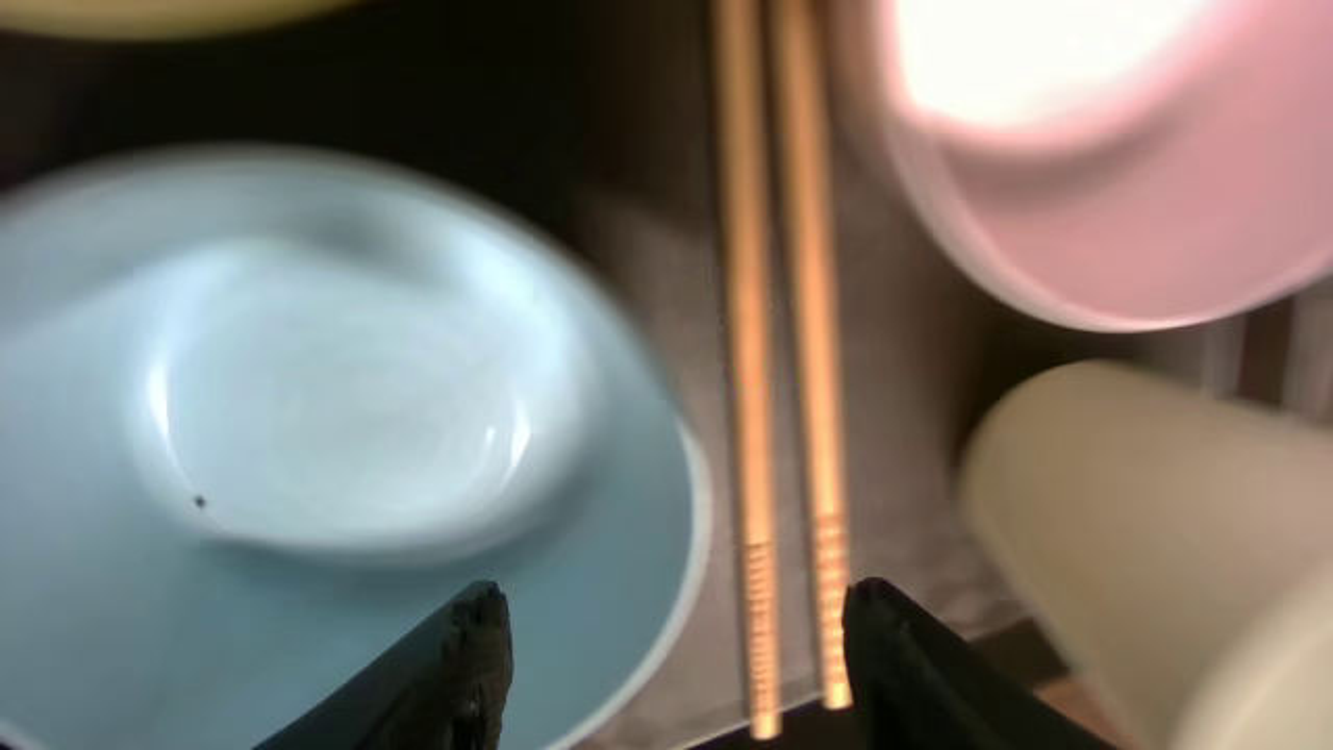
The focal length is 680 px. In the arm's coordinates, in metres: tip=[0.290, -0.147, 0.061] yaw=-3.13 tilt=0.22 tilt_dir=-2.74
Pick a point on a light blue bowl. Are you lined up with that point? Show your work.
Light blue bowl: pixel (192, 623)
Spot straight below the gripper: (611, 428)
Offset right in the image: about -0.085 m
Offset up in the image: about -0.028 m
Image right, in the arm's axes = (cos(yaw), sin(yaw)) = (cos(-3.13), sin(-3.13)) = (-1.000, -0.012)
Image up, in the arm's axes = (-sin(yaw), cos(yaw)) = (0.012, -1.000)
Move = offset right * image right + offset up * image up = -0.085 * (-1.000, -0.012) + (-0.028) * (0.012, -1.000) = (0.085, 0.029) m
Goal = tip + move = (0.290, -0.147) + (0.085, 0.029) = (0.375, -0.118) m
Distance to move = sqrt(0.085^2 + 0.029^2) = 0.090 m
Lined up (within 0.02 m)? 0.090 >= 0.02, so no
